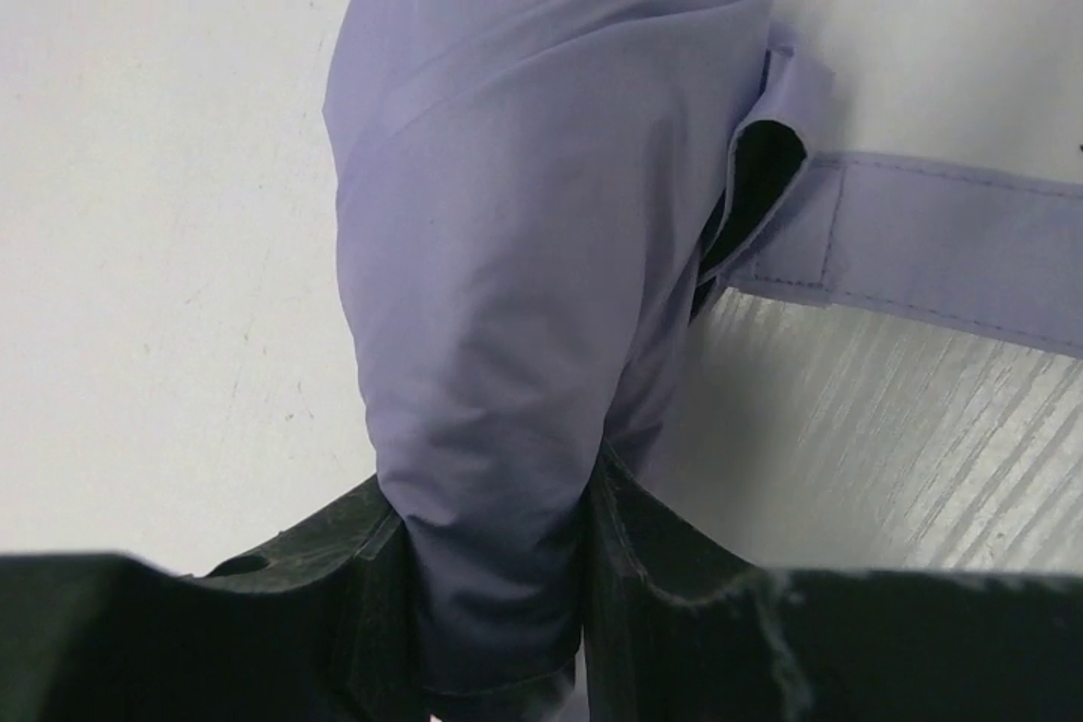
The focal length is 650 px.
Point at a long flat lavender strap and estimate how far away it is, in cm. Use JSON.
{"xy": [976, 248], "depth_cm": 12.3}
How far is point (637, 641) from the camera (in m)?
0.062
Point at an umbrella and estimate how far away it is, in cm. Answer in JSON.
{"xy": [510, 257], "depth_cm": 9.5}
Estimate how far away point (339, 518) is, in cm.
9.2
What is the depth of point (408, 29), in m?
0.102
